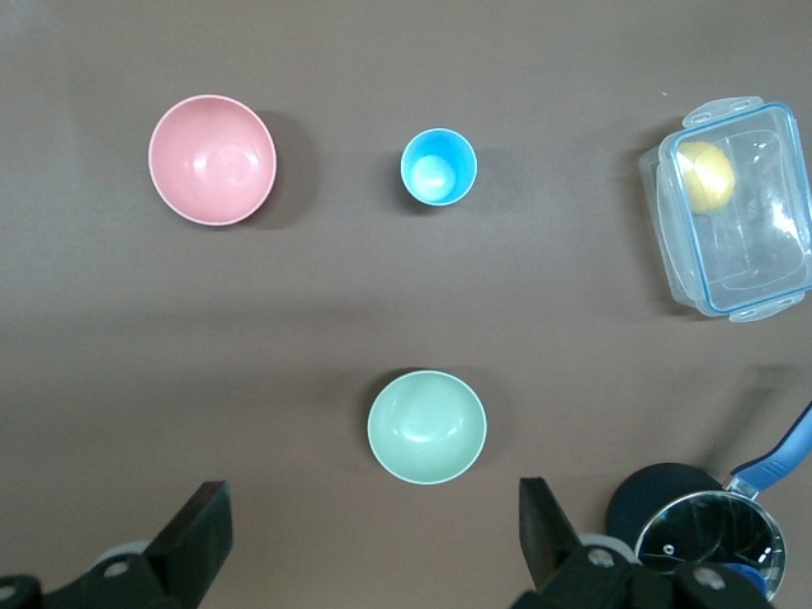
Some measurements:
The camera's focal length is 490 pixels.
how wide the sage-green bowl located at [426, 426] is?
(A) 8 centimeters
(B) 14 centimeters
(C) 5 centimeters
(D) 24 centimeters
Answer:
(B)
